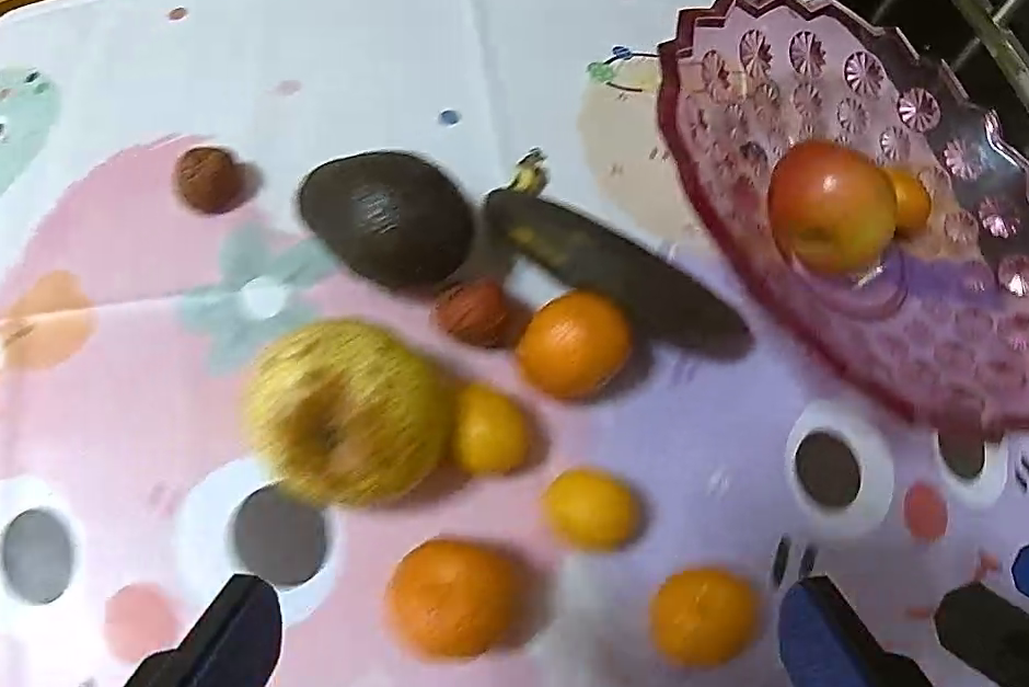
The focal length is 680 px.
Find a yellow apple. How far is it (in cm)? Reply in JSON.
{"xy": [351, 413], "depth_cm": 21.5}
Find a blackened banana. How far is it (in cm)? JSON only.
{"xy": [614, 276], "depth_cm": 25.9}
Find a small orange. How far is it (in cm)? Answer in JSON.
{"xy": [912, 199], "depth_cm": 32.7}
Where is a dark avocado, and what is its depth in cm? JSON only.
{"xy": [386, 221], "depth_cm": 25.1}
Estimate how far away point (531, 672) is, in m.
0.248
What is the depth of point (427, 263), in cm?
26.1
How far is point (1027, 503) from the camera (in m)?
0.317
